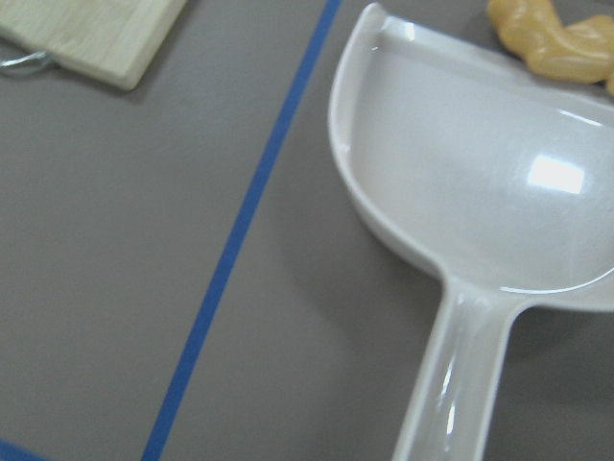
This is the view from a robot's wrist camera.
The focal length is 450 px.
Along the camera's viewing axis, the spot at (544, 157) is 28.1 centimeters out.
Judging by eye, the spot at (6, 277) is 28.2 centimeters from the camera.
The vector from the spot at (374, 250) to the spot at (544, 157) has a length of 12.3 centimeters.
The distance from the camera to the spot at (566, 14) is 30.7 centimeters.
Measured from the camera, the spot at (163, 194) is 29.0 centimeters away.
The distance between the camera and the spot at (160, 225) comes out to 28.5 centimeters.
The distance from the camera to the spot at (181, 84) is 30.8 centimeters.
